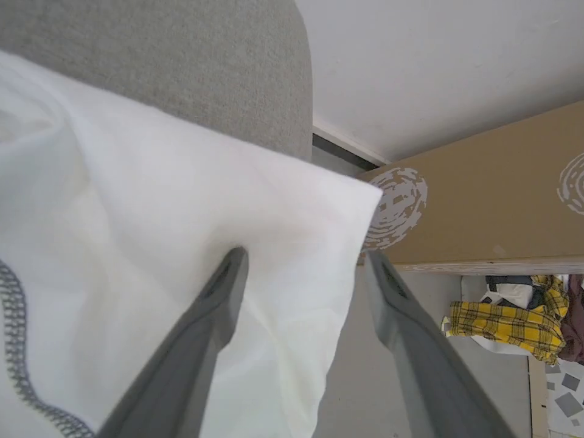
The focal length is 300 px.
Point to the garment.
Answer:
(101, 243)

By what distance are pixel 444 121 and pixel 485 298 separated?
0.660m

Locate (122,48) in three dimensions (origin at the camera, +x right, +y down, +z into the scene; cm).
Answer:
(-8.9, -8.9, 16.5)

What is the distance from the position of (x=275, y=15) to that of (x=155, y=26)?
0.404 ft

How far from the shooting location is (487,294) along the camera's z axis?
3.100 ft

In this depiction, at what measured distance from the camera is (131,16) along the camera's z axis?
0.566ft

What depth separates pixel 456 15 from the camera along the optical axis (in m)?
0.403

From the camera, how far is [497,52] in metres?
0.447

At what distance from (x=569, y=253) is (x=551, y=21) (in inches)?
12.75

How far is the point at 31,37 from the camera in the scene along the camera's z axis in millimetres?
139

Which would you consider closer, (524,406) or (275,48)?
(275,48)

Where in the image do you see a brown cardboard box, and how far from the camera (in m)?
(496, 201), 0.511 m

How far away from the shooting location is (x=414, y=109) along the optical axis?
58.5 centimetres

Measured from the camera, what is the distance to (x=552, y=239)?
43.3 centimetres

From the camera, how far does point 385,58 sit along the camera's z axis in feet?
1.581

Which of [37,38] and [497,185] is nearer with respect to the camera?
[37,38]

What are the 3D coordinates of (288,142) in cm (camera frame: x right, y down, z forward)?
(-0.3, -6.0, 24.1)

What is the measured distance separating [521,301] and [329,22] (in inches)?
36.29

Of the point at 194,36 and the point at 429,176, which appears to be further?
the point at 429,176
